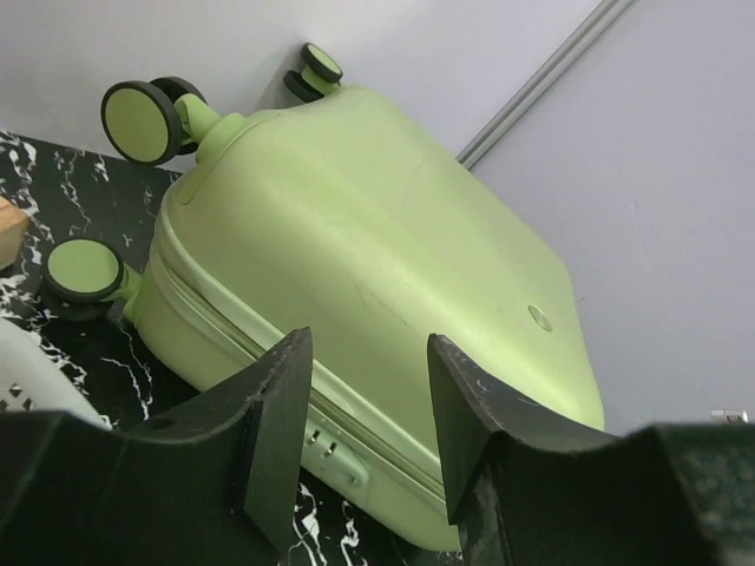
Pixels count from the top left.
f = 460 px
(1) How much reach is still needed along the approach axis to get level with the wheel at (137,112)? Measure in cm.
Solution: 19.8 cm from the fingertips.
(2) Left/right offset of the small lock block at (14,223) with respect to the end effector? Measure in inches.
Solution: 10.5 in to the left or so.
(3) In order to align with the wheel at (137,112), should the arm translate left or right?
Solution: That's left.
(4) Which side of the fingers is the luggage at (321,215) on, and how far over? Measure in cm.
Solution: Probably 3.5 cm to the left.
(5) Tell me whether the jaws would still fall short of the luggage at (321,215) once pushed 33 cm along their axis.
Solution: Nope.
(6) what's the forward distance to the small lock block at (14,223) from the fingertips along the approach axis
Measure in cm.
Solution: Close to 16.7 cm.
